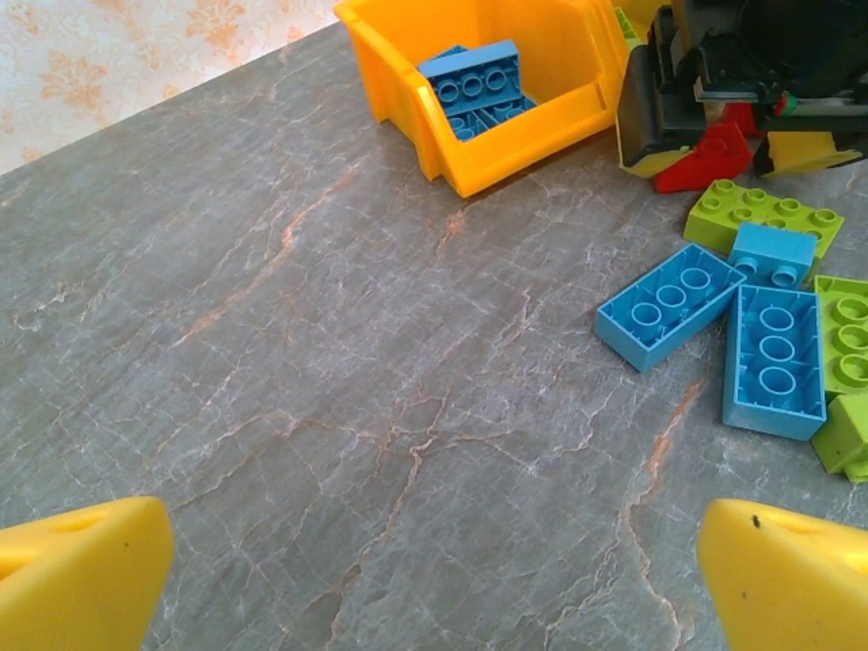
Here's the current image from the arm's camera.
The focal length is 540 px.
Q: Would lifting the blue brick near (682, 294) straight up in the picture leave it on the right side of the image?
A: yes
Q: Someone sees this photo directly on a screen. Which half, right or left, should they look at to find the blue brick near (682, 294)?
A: right
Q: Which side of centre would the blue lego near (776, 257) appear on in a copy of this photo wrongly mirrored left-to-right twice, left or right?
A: right
